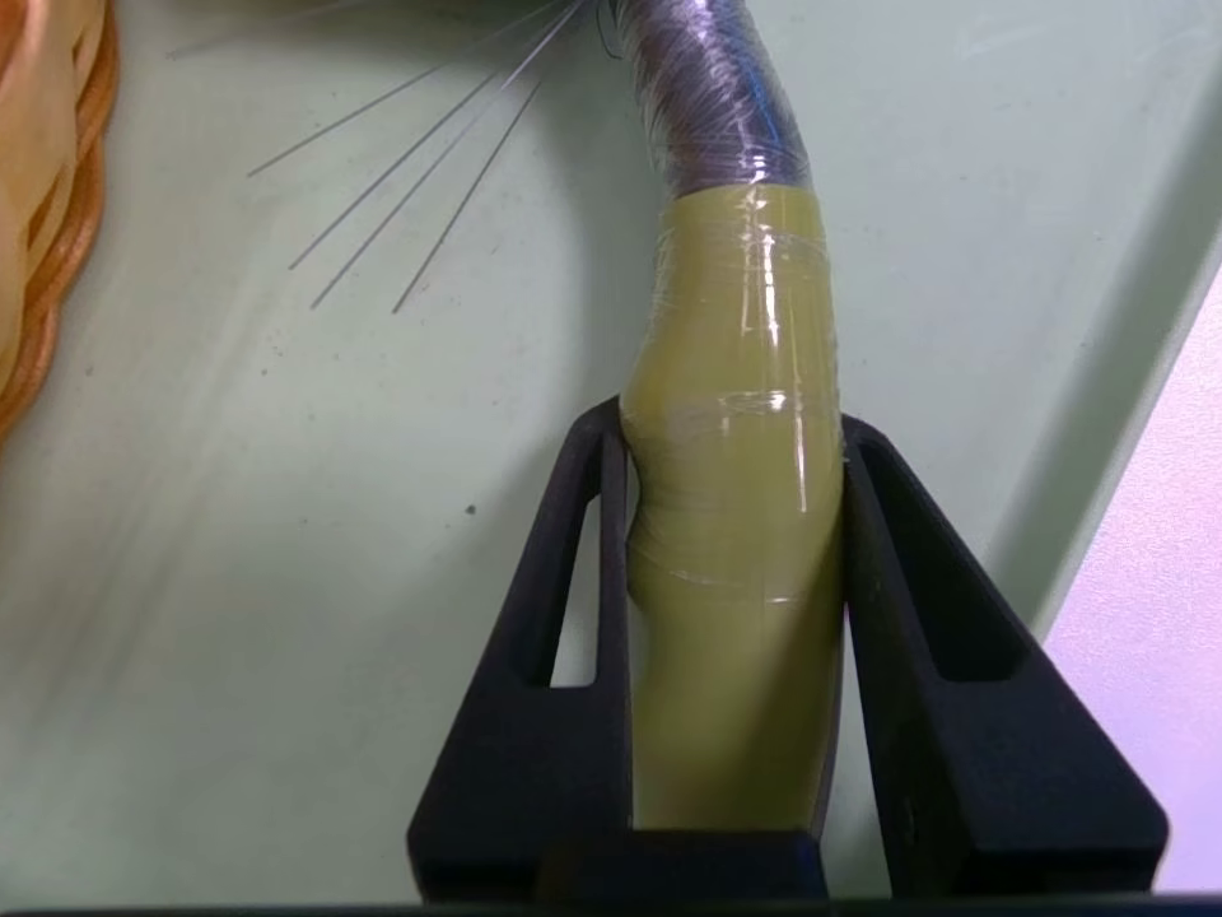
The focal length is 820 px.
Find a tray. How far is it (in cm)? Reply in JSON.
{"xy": [163, 657], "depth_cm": 12.8}
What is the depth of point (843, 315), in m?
0.131
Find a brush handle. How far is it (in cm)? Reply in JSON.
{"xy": [730, 405], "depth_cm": 10.1}
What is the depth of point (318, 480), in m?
0.129
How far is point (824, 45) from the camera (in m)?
0.132
